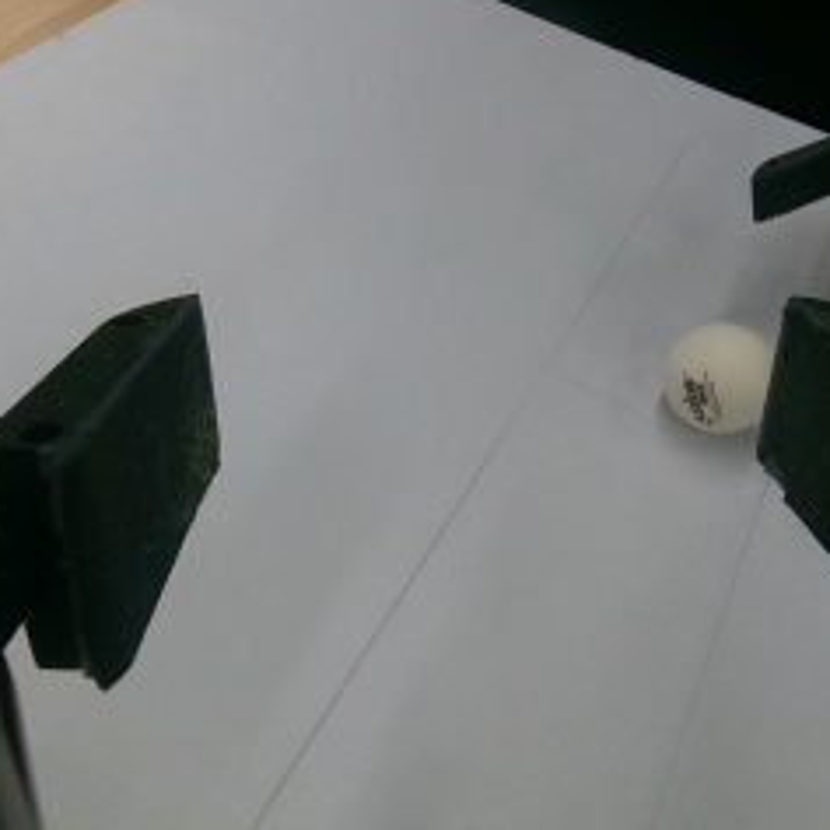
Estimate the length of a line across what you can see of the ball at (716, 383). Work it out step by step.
True size ≈ 3.8 cm
Edge pixels: (707, 428), (728, 325)
Size in pixels = sqrt((728 - 707)^2 + (428 - 325)^2) = 105 px
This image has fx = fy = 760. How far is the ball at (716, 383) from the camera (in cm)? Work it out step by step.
Depth = focal length * true size / size in pixels = 760 * 3.8 / 105 = 27.5 cm
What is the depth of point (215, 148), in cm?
34.9
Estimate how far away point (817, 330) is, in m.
0.096
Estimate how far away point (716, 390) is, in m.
0.263
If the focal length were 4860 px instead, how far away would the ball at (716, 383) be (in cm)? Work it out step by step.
Depth = focal length * true size / size in pixels = 4860 * 3.8 / 105 = 175.9 cm
